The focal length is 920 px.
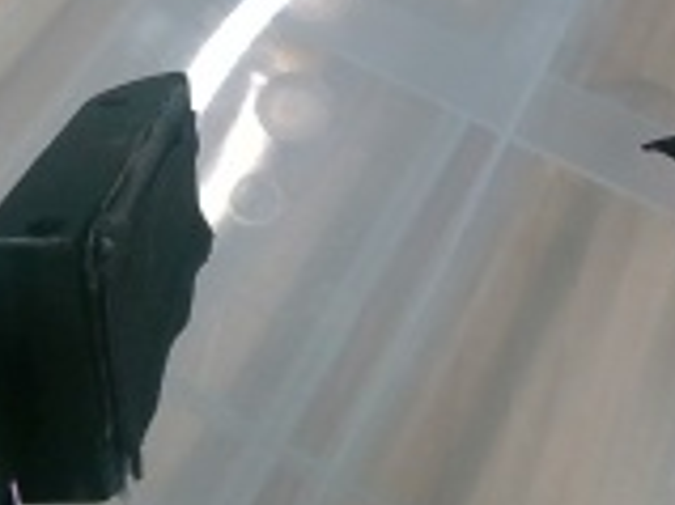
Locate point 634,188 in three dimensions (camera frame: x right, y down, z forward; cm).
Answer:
(10.4, -2.3, 31.9)

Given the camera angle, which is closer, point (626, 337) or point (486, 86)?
point (626, 337)

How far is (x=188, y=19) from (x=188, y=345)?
12.5 cm

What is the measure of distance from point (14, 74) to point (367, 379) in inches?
6.74

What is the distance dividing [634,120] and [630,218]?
3.9cm

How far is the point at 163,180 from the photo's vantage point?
0.091 m

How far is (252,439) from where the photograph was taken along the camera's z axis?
296 millimetres

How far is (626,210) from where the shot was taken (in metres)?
0.316

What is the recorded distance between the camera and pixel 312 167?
0.325 metres

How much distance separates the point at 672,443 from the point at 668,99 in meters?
0.123

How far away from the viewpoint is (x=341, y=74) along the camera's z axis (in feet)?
1.106

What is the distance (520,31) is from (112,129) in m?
0.273

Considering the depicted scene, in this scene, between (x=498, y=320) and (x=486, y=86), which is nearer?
(x=498, y=320)

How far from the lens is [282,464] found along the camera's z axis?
0.293 meters

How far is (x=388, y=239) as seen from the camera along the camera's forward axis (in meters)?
0.316

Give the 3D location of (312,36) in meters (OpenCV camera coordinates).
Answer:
(-0.010, -0.082, 0.343)

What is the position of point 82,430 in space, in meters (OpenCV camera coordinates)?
(-0.022, 0.015, 0.082)

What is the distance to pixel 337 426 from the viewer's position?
0.971 feet

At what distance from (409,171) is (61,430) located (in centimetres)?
25.1

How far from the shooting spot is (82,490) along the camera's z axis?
8.5 cm
